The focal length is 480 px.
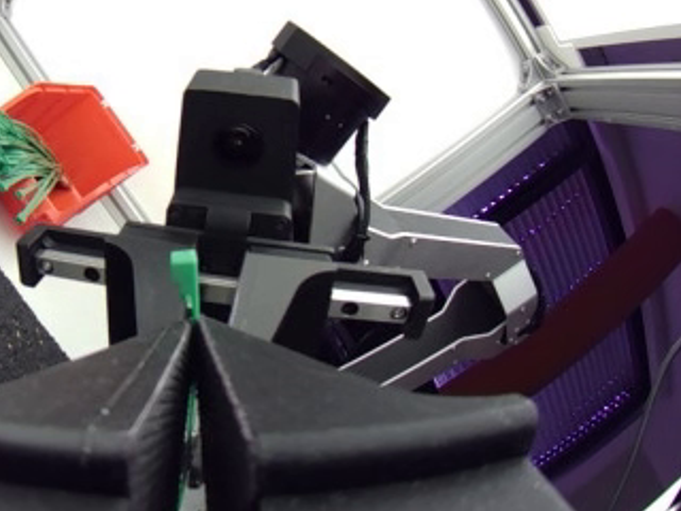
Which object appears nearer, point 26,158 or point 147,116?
point 26,158

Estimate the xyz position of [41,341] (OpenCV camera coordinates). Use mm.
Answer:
(-275, 90, 388)

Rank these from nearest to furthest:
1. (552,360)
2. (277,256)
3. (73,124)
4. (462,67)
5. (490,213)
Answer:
(277,256), (73,124), (462,67), (552,360), (490,213)

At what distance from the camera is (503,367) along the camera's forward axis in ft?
7.989

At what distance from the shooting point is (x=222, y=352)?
7.9 centimetres

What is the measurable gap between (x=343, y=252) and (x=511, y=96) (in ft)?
2.230

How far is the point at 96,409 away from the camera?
0.046 m

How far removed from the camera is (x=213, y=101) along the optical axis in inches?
6.37

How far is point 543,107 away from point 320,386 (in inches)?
33.64

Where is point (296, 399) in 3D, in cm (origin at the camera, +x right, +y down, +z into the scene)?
(-0.4, 1.7, 5.5)

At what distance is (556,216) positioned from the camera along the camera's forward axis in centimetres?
281.1

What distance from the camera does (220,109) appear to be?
0.538 feet

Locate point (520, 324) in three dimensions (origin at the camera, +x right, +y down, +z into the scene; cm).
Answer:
(19.2, 7.4, 48.0)

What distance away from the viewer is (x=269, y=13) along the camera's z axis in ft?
2.307

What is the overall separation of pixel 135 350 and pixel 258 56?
73.3cm

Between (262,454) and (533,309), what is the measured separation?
0.486 meters

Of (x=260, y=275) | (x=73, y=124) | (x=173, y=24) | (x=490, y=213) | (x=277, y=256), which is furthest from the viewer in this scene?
(x=490, y=213)

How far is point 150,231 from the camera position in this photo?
0.171 metres

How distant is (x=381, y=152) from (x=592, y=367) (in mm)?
2998

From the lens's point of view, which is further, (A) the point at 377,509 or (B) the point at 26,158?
(B) the point at 26,158

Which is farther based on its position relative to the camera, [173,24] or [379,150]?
[379,150]

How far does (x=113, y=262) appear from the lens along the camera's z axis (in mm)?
157

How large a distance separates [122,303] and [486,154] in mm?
741
